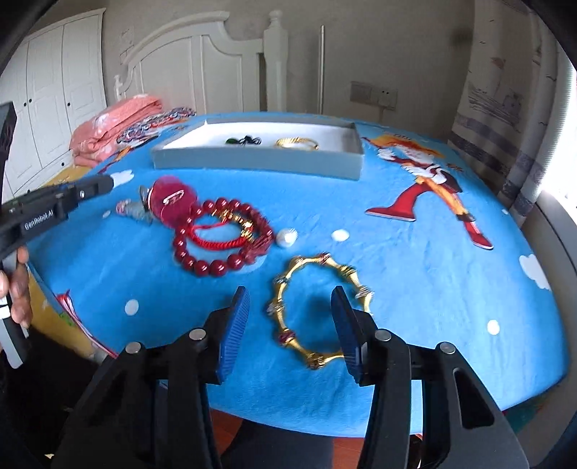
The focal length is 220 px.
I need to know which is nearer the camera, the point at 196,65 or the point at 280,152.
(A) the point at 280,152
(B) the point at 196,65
A
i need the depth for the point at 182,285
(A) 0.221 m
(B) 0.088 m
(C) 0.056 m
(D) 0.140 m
D
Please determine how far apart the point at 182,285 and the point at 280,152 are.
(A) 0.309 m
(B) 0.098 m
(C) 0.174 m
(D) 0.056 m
C
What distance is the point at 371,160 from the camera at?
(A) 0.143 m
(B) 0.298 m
B
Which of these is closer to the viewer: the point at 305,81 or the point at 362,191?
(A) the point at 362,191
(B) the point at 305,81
A
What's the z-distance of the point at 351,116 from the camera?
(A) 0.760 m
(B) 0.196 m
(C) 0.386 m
A
